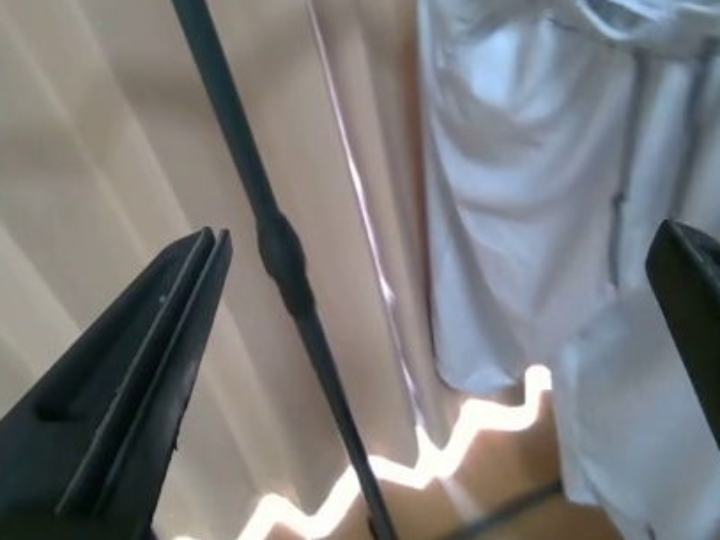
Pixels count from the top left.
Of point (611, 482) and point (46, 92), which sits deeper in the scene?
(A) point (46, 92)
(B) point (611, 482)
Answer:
(B)
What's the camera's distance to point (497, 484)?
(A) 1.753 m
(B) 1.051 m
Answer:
(B)
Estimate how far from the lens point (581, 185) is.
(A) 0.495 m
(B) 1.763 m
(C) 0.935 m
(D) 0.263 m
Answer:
(A)
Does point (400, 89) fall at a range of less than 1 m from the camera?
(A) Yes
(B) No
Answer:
(A)
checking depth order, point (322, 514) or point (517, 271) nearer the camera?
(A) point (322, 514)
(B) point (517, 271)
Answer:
(B)
